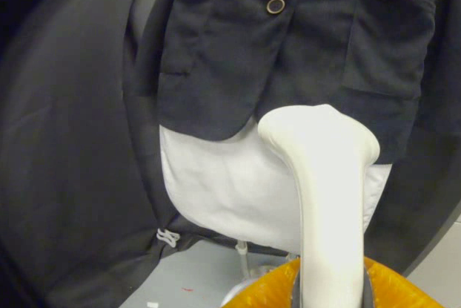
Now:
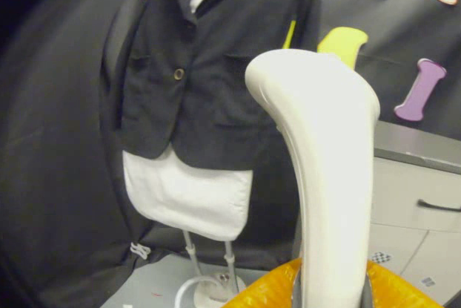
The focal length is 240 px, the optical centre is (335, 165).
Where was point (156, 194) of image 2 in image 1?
[218, 195]
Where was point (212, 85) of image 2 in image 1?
[338, 27]
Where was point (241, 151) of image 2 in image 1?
[385, 133]
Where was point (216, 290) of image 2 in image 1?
hidden
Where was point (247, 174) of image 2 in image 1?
[385, 169]
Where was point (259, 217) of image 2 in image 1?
hidden
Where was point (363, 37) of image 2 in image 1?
hidden
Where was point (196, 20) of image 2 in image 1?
out of view
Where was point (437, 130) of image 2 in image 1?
out of view
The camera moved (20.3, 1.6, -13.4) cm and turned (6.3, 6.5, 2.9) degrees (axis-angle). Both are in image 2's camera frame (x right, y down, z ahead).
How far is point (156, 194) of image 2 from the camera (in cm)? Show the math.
Same point in image 1: (218, 195)
Lens distortion: too large to triangulate
Depth ≈ 41.5 cm
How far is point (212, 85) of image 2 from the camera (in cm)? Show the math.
Same point in image 1: (338, 27)
Lens distortion: too large to triangulate
Depth ≈ 38.0 cm
